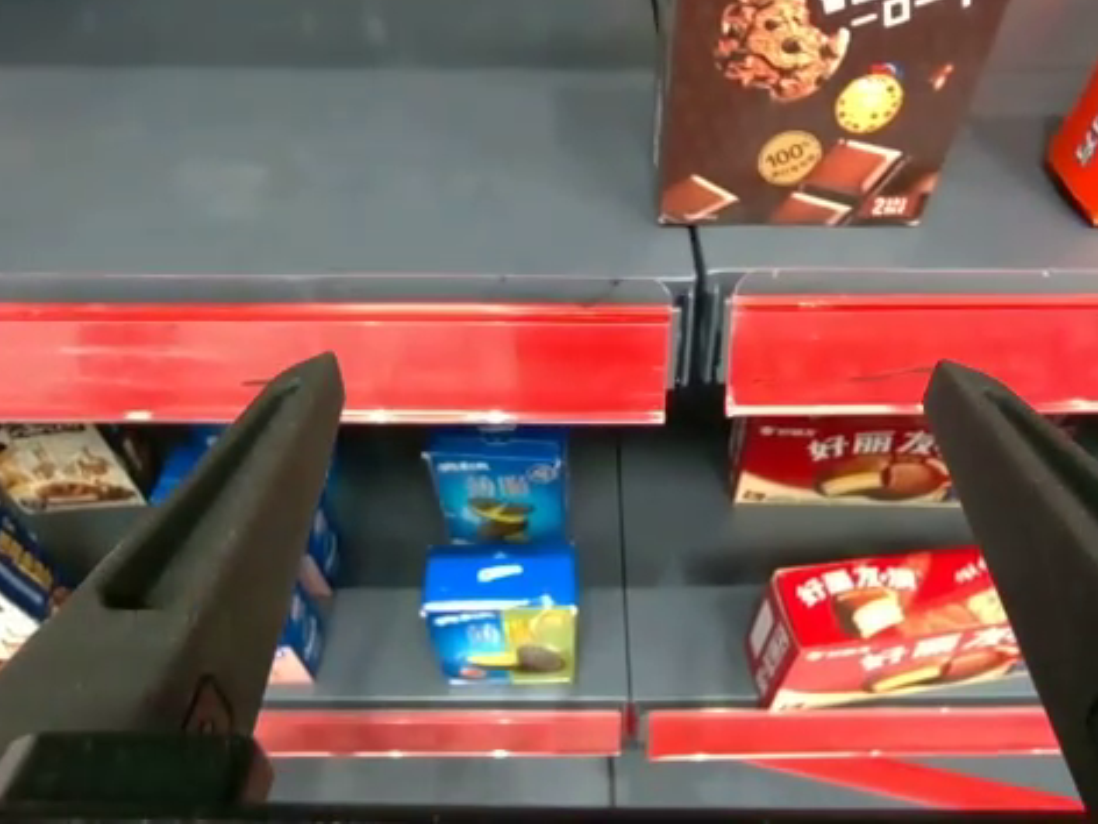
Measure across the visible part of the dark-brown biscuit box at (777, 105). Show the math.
Actual span ≈ 8.7 cm
Endpoints: (661, 105), (968, 105)
Span in pixels = 968 - 661 = 307 px
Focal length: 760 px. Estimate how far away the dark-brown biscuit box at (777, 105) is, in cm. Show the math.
Distance = focal length · actual span / span in pixels = 760 · 8.7 / 307 = 21.5 cm
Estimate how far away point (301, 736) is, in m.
0.524
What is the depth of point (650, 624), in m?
0.573
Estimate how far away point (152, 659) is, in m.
0.071
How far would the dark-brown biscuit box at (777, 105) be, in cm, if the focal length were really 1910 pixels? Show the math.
Distance = focal length · actual span / span in pixels = 1910 · 8.7 / 307 = 54.1 cm
